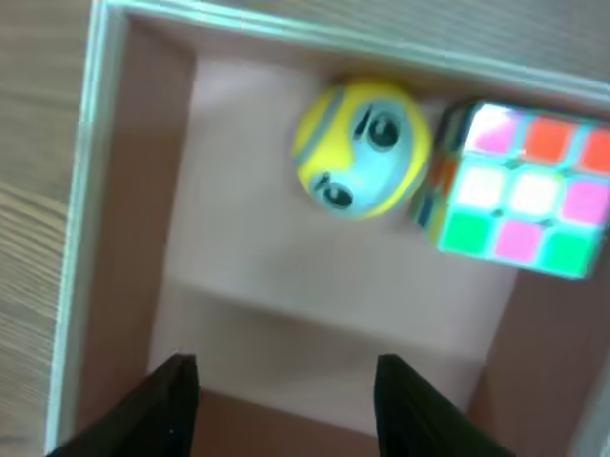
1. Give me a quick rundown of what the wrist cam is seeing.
The camera looks down into an open box with a light interior, sitting on a wood-grain surface. A yellow and blue ball with cartoon eyes and a multicoloured puzzle cube sit next to each other along one side of the box. Two dark gripper fingers are visible at the bottom edge, and the image is a bit blurry.
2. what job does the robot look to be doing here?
Probably picking items from, or placing them into, an open box.
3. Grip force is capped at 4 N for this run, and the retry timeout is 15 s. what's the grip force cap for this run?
4 N
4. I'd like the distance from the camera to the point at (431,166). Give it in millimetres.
The point at (431,166) has a depth from the camera of 190 millimetres.
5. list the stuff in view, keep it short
ball with eyes, puzzle cube, open box, gripper fingers, wood-grain surface
